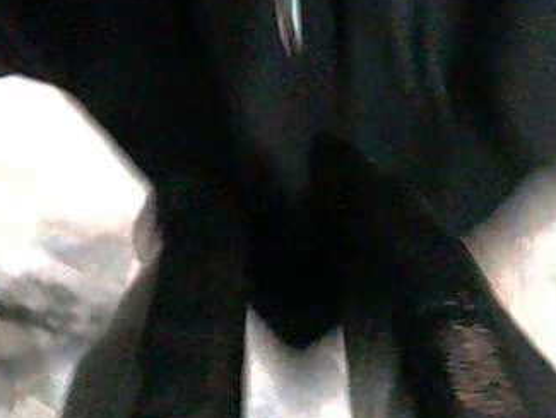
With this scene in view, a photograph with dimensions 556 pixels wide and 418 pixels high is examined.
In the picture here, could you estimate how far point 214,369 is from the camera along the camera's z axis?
0.060 m

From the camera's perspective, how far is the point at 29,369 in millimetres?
702

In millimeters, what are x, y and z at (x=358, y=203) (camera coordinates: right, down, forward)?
(9, -1, 83)

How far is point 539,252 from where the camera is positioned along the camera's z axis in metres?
0.888

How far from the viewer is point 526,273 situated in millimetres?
873

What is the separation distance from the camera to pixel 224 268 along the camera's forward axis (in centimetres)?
7.0

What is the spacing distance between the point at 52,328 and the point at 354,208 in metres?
0.695

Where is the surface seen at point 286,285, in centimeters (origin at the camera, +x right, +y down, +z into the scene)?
(0.1, 1.0, 9.0)

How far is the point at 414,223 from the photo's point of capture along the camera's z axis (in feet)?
0.249

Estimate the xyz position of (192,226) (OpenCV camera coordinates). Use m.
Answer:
(-0.009, 0.002, 0.076)

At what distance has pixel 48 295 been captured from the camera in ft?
2.401

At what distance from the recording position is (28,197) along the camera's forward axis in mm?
766

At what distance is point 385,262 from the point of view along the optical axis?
7.3 centimetres
